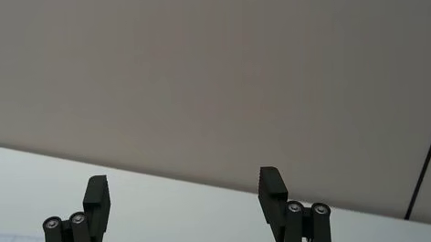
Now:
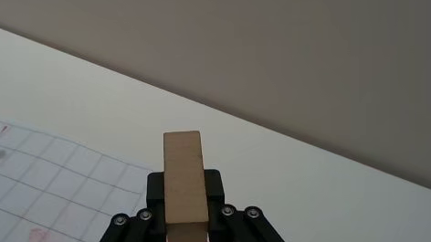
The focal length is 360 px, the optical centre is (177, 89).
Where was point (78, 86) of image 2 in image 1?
[50, 185]
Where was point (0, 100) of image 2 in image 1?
out of view
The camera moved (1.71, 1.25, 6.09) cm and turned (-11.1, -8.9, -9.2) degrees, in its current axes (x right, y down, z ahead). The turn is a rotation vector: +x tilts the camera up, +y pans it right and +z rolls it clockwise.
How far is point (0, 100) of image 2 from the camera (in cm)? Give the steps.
Same point in image 1: out of view, so can't triangulate
Estimated depth ≈ 37.6 cm
